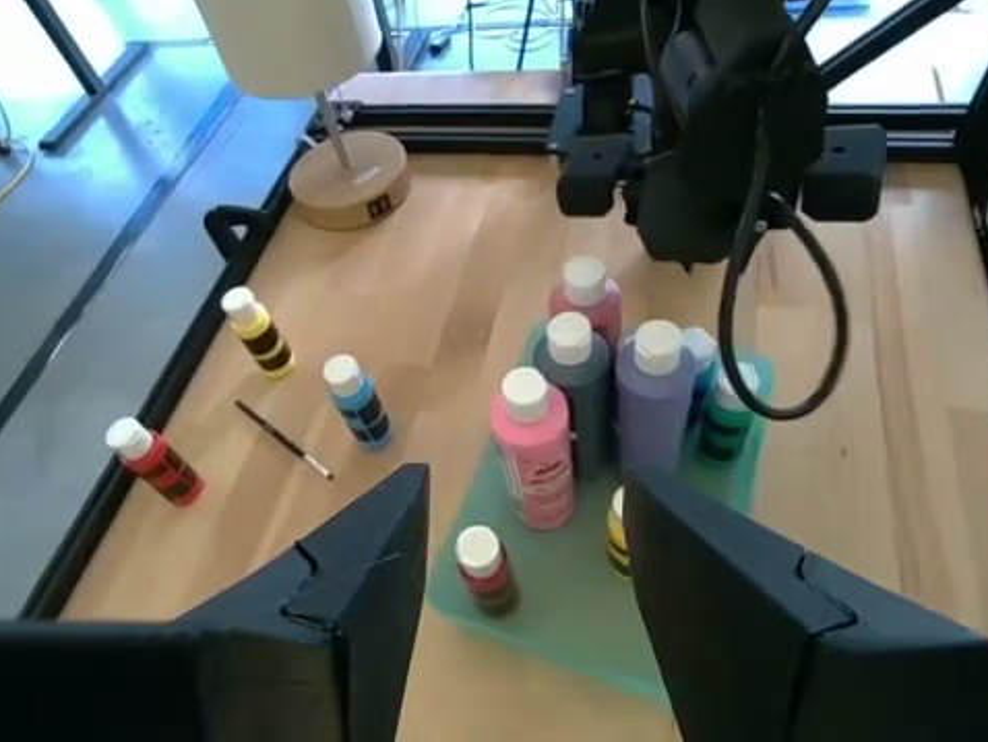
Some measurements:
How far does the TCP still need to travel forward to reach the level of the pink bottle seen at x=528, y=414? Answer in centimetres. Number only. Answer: 27.0
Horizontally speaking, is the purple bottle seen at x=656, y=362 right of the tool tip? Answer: yes
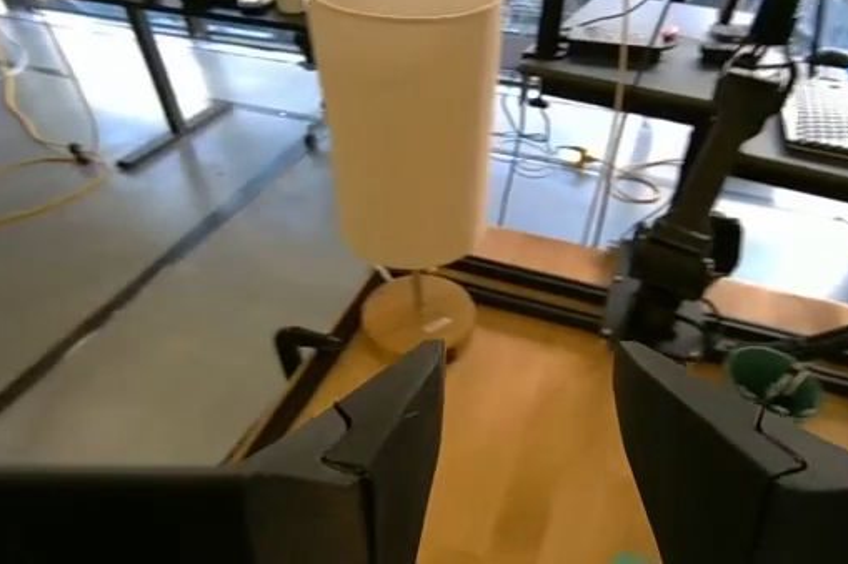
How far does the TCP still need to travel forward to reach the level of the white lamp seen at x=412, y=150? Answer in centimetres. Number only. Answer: 36.2
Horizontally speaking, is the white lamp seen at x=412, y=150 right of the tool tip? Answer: no
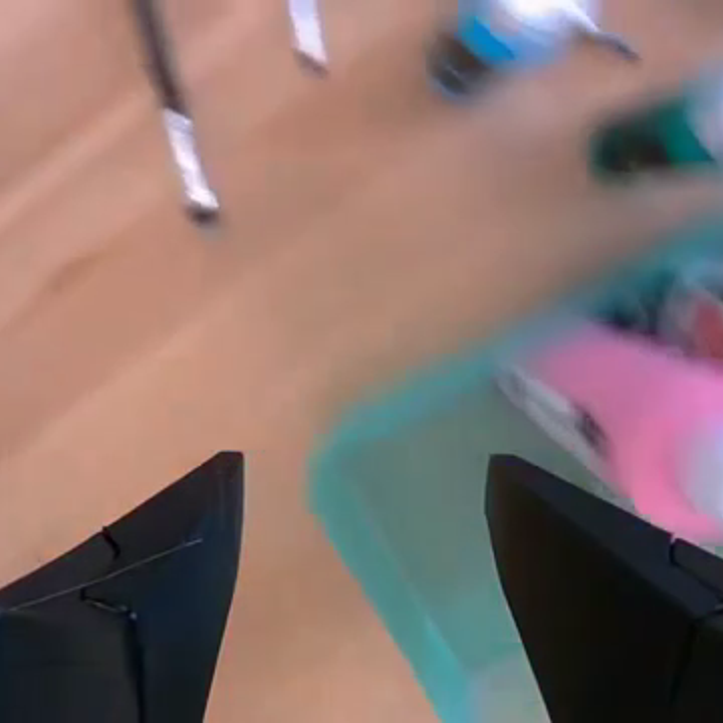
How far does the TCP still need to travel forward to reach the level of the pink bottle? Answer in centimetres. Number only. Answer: 6.5
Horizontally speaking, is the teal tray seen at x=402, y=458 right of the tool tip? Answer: yes
